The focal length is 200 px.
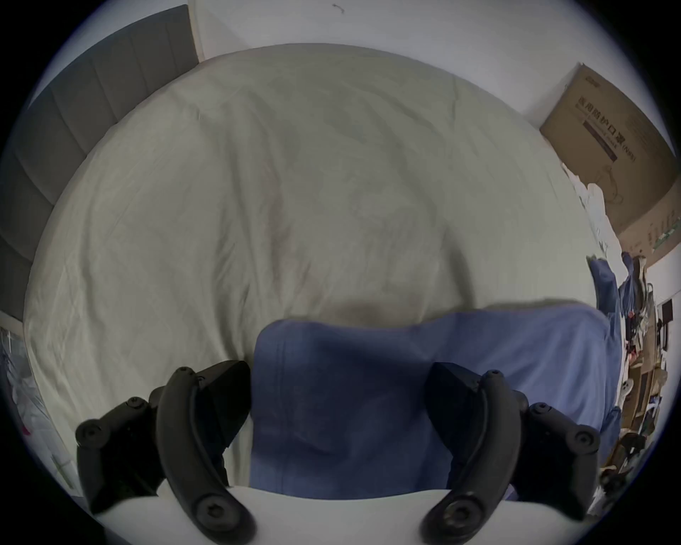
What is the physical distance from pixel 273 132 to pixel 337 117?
5.8 centimetres

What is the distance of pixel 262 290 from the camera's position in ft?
0.28

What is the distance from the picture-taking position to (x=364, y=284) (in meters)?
0.09

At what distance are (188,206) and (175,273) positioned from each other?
0.05m

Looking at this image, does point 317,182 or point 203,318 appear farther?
point 317,182

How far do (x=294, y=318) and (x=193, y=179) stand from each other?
12.3 cm

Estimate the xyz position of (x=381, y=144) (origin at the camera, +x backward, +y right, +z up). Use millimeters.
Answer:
(-132, 31, 98)

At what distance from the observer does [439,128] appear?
161 mm

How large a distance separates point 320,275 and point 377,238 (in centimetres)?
3.5

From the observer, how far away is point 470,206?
0.12 m

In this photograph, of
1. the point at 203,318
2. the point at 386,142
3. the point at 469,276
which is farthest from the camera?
the point at 386,142

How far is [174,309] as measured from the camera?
7.8cm

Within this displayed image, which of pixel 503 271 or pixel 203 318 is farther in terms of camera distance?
pixel 503 271

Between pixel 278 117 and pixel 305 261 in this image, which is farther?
pixel 278 117

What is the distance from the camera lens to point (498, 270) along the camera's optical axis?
0.343ft

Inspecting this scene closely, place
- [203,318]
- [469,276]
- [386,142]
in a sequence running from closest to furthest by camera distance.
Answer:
[203,318] → [469,276] → [386,142]

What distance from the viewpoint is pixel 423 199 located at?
11.6 centimetres

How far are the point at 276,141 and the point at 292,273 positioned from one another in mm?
106

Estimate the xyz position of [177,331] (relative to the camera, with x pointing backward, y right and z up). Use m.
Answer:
(-0.075, -0.080, -0.029)

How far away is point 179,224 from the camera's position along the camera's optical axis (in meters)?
0.10

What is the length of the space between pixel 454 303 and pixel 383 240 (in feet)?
0.17

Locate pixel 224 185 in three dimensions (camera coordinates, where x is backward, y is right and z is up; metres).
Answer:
(-0.106, -0.074, 0.056)

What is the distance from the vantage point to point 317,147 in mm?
124
